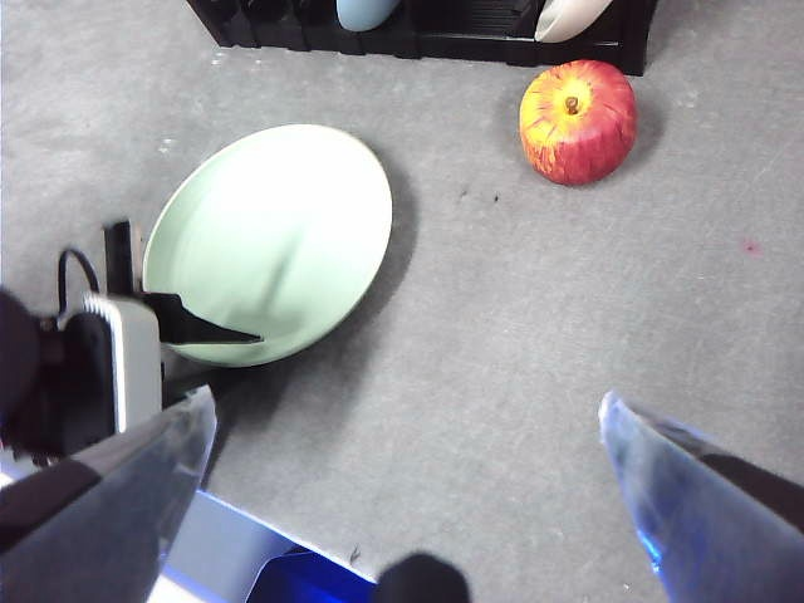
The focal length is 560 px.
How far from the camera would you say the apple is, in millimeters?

approximately 333 millimetres

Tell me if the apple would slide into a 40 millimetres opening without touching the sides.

no

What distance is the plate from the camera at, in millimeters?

approximately 444 millimetres

